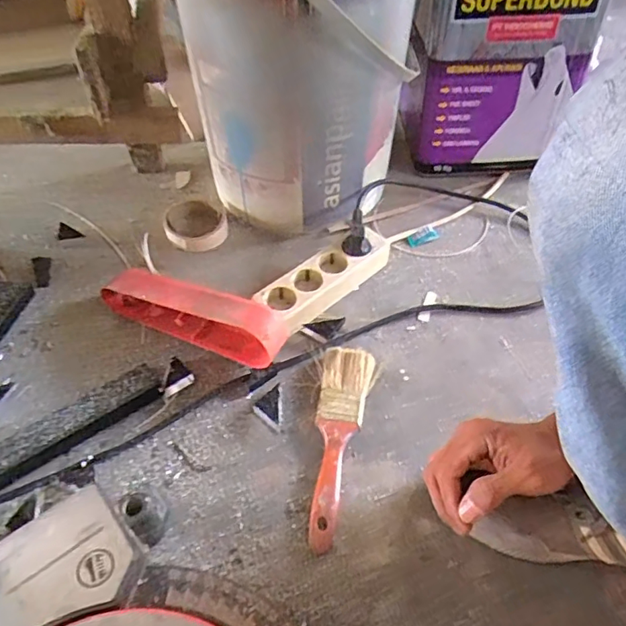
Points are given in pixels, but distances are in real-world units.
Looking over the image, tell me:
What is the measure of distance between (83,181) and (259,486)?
57.1 centimetres

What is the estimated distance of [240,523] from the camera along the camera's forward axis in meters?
0.51

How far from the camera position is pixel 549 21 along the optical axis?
0.67 m

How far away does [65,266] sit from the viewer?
720 millimetres

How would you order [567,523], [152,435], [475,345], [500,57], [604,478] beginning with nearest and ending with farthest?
1. [604,478]
2. [567,523]
3. [152,435]
4. [475,345]
5. [500,57]

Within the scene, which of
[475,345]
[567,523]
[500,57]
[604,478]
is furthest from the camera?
[500,57]

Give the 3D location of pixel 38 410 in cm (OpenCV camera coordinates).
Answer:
(-29.3, 10.4, 57.6)

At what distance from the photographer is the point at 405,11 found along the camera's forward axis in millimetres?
591

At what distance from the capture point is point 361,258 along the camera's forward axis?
679 mm

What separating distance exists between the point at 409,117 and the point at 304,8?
36.4 centimetres

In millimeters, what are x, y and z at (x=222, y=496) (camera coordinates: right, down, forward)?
(-88, 179, 522)

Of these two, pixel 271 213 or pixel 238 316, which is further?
pixel 271 213

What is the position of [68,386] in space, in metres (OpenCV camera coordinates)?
(-0.274, 0.082, 0.602)

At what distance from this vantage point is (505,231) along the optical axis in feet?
2.49

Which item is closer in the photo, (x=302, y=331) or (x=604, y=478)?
(x=604, y=478)

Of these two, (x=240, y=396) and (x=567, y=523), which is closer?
(x=567, y=523)

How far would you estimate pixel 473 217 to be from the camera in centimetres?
78.3

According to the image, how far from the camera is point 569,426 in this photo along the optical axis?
0.33 m

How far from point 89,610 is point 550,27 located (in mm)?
796

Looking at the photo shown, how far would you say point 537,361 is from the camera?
62.4 centimetres

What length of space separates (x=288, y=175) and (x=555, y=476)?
466mm

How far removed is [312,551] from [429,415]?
19.0cm

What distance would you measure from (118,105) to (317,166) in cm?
31.3
